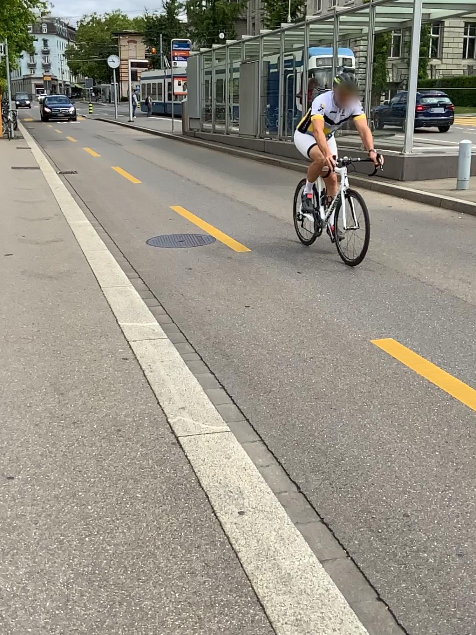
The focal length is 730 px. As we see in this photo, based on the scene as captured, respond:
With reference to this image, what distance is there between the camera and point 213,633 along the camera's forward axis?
1.99 meters

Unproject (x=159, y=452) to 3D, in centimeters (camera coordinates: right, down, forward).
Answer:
(-32, 55, 298)

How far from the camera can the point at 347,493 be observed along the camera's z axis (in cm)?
289

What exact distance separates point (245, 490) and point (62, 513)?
66cm

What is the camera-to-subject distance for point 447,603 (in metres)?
2.27

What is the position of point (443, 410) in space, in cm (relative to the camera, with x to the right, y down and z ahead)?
(100, 45, 356)

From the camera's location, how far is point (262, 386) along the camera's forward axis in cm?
393

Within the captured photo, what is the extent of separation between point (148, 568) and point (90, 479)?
0.59m

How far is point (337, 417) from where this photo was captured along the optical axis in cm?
354

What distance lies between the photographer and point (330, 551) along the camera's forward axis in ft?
8.31

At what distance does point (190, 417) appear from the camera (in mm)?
3303

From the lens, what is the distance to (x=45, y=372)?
3745mm

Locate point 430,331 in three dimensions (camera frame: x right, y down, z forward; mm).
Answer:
(1240, 92, 4729)

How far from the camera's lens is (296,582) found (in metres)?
2.22
